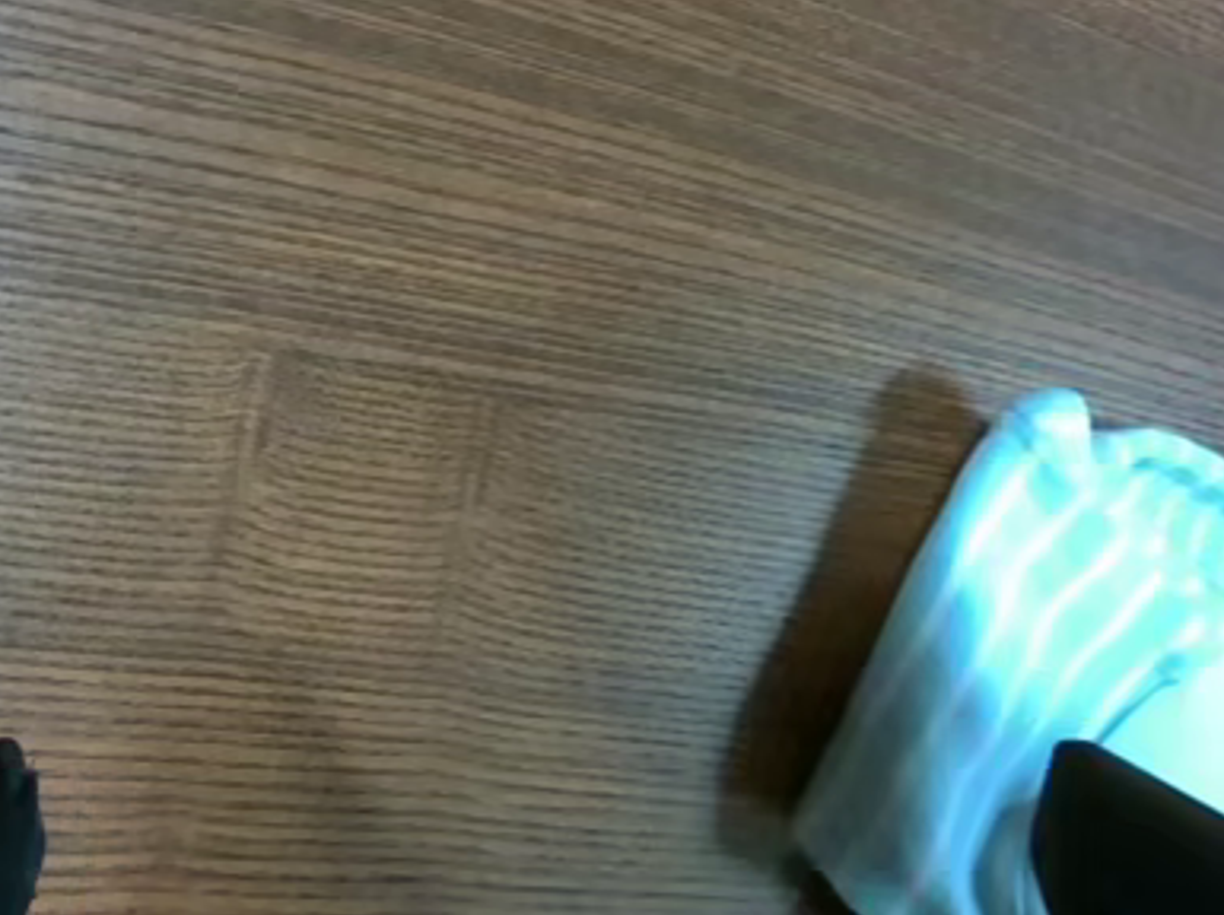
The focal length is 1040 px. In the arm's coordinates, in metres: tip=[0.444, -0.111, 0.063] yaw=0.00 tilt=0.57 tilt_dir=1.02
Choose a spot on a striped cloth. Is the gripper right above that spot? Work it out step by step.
Striped cloth: pixel (1120, 563)
Spot straight below the gripper: (391, 645)
Error right in the image ≈ 0.123 m
Error up in the image ≈ 0.013 m
Image right, in the arm's axes = (cos(yaw), sin(yaw)) = (cos(0.00), sin(0.00)) = (1.000, 0.000)
Image up, in the arm's axes = (-sin(yaw), cos(yaw)) = (0.000, 1.000)
Move = error right × image right + error up × image up = 0.123 × (1.000, 0.000) + 0.013 × (0.000, 1.000) = (0.123, 0.013) m
Target = tip + move = (0.444, -0.111) + (0.123, 0.013) = (0.567, -0.098) m
Length of the move = √(0.123² + 0.013²) = 0.124 m
Lined up (within 0.02 m)? 0.124 ≥ 0.02, so no
